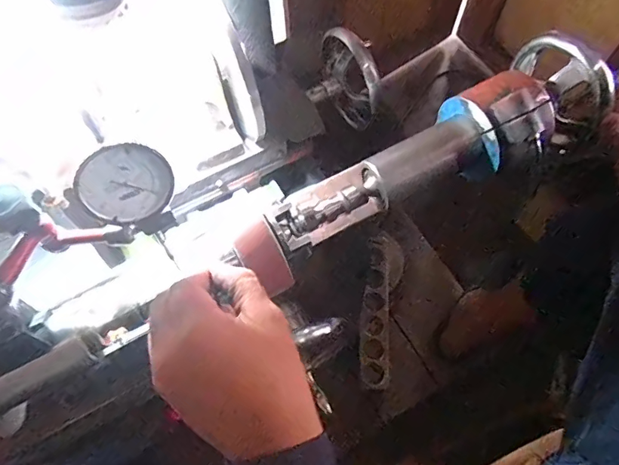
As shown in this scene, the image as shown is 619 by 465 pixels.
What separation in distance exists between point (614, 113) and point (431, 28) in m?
1.31

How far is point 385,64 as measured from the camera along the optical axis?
172.0cm

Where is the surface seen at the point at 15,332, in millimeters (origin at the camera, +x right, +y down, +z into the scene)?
(-187, 64, 285)

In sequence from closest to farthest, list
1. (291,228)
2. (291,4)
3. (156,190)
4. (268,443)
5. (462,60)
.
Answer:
(268,443) < (156,190) < (291,228) < (291,4) < (462,60)

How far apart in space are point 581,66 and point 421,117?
1.16 metres

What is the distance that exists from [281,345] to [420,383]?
0.69m

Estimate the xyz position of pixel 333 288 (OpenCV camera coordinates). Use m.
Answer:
(0.048, 0.113, 0.887)

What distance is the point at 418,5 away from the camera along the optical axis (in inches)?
57.33

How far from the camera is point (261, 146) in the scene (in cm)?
52.0

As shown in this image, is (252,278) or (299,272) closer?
(252,278)

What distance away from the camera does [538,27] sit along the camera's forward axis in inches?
53.31

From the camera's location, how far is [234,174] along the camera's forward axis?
531 millimetres

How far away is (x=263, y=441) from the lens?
0.26 m

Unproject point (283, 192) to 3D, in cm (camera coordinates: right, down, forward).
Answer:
(-3.4, -5.3, 58.7)

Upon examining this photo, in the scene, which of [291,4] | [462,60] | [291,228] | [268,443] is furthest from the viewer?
[462,60]

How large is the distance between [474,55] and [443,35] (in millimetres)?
175

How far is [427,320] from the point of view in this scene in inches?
35.62

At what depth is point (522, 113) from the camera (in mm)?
348

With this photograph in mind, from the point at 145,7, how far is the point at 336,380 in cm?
70.6

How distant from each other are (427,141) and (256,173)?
237mm

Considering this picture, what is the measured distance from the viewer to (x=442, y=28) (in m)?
1.53

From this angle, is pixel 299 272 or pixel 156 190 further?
pixel 299 272

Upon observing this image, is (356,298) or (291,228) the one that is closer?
(291,228)
